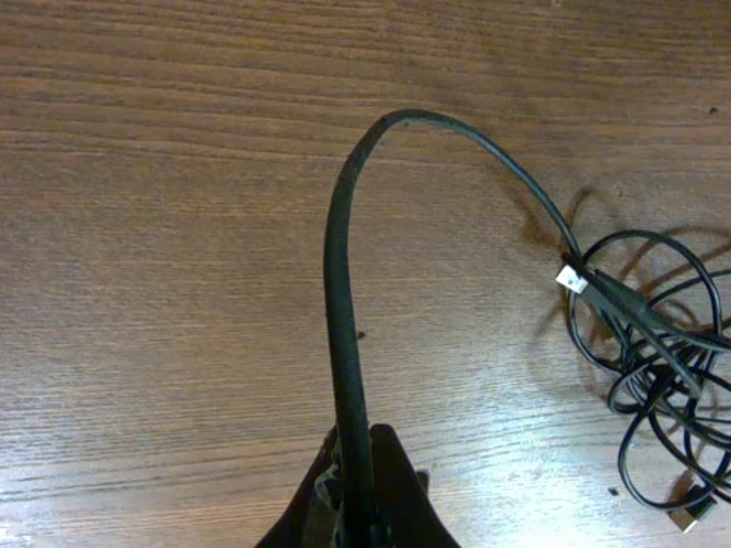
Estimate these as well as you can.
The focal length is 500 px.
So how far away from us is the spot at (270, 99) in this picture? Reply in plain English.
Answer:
Somewhere near 201 mm.
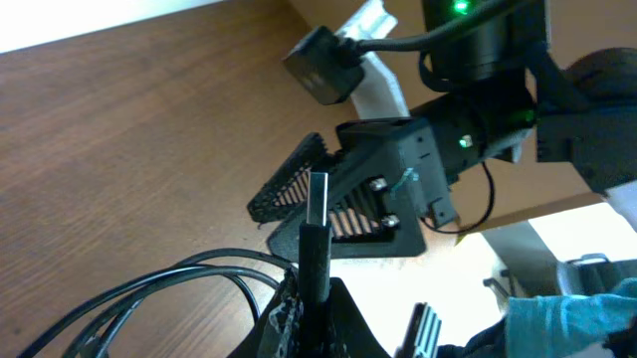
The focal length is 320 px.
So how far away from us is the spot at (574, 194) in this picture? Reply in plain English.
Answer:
Somewhere near 717 mm.
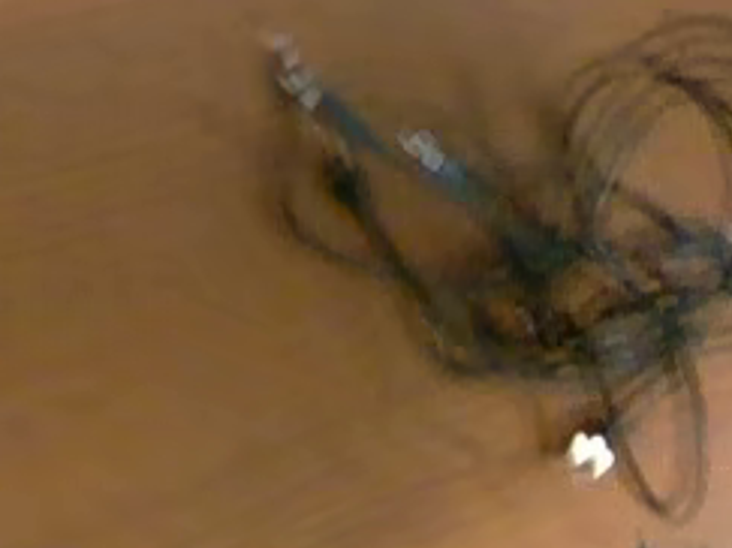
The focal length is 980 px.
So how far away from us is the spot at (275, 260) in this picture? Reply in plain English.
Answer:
Somewhere near 405 mm.
